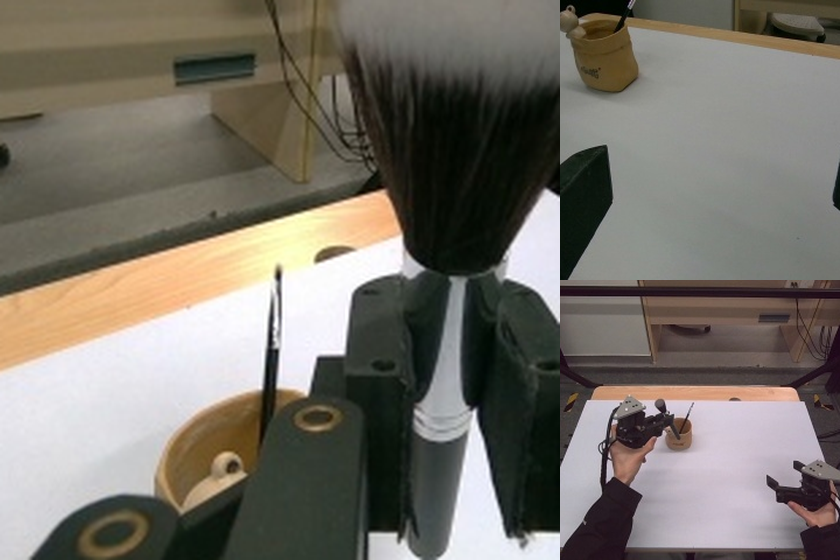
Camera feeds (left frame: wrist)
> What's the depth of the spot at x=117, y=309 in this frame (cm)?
45.0
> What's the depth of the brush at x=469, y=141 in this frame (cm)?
6.4
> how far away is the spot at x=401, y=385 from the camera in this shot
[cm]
7.6
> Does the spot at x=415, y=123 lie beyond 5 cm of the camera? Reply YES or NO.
YES
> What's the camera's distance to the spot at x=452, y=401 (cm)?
9.1
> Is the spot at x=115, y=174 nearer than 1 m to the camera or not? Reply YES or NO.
NO
